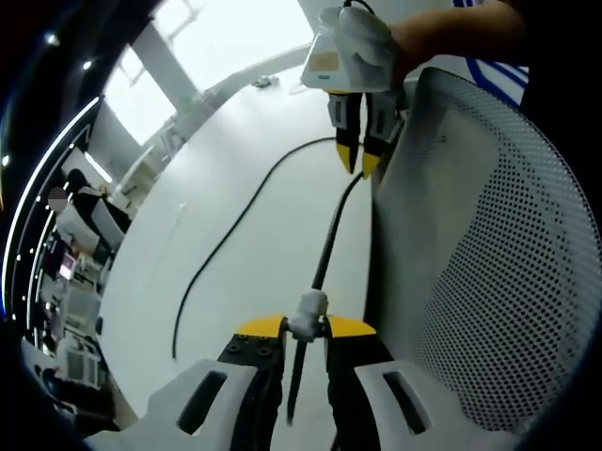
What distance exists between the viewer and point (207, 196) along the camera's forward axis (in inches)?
20.93

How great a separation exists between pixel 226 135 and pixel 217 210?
52.2 cm

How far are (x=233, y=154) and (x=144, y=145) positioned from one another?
3.537 m

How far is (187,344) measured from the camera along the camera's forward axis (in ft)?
0.950

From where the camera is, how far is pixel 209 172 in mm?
628

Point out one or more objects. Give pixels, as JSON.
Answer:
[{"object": "white cable gland", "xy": [308, 313]}]

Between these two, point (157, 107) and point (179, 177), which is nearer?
point (179, 177)

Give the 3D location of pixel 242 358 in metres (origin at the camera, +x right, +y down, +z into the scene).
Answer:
(-0.026, 0.053, 0.065)

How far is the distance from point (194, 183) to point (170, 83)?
2594mm

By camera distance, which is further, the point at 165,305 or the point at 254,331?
the point at 165,305

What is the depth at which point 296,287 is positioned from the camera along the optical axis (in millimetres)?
288

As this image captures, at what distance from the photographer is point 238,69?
1697mm

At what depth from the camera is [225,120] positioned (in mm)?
984

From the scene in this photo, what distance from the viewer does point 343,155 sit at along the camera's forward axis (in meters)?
0.236

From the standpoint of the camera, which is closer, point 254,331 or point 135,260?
point 254,331

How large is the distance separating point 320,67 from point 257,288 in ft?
1.012

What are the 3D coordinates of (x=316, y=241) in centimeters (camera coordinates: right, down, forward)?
(1.9, 2.2, 31.9)

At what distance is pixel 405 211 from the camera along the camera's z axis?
0.735 feet
